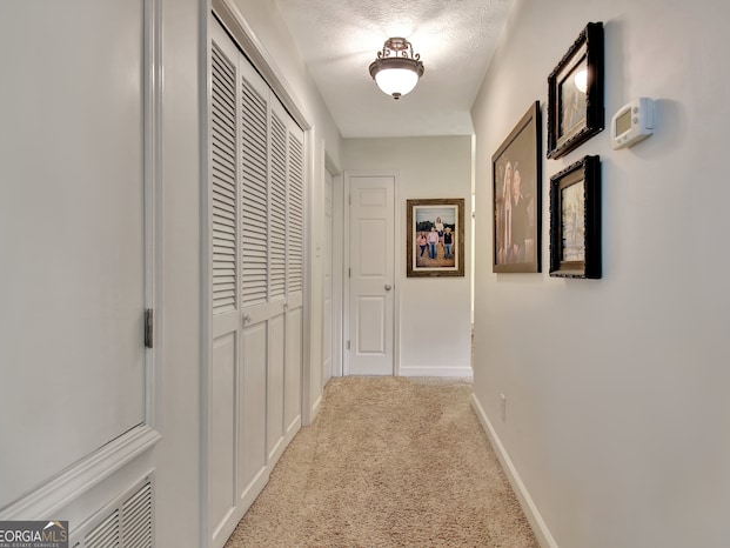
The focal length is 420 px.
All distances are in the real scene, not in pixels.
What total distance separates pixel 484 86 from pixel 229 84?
6.72 feet

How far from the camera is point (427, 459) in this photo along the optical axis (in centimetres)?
252

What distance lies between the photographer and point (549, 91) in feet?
5.39

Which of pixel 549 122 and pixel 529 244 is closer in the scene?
pixel 549 122

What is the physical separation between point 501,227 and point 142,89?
6.67ft

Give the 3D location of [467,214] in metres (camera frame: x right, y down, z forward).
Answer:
(1.10, -0.64, 4.47)

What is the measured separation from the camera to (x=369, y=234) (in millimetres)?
4531

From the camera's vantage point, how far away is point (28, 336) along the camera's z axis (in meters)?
0.75

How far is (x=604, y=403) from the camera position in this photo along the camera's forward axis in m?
1.19

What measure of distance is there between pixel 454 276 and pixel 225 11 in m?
3.39

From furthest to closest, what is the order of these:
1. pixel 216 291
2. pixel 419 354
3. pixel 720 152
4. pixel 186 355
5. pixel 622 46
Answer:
pixel 419 354
pixel 216 291
pixel 186 355
pixel 622 46
pixel 720 152

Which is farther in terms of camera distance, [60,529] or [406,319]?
[406,319]

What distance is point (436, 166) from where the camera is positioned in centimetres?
448

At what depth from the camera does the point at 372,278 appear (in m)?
4.54

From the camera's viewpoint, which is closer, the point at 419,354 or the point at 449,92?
the point at 449,92

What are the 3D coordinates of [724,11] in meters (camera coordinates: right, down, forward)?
(0.64, -0.47, 0.75)

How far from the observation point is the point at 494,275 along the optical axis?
9.29ft

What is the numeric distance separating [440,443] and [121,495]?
6.99 ft

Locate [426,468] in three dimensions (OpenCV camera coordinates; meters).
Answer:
(0.35, 1.12, 2.40)

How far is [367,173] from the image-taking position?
4520 mm

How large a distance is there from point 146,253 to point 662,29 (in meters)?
1.35

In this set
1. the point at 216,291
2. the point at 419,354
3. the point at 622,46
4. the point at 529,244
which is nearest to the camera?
the point at 622,46

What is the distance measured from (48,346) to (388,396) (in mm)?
3230
